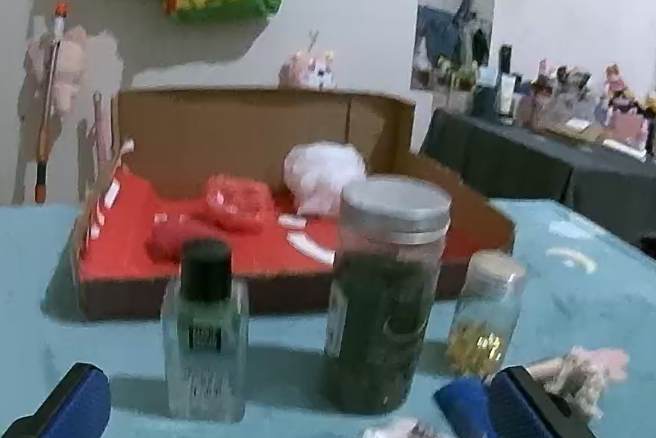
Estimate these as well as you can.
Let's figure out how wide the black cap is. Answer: 2.3 cm
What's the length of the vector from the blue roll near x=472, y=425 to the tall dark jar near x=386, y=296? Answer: 9.5 cm
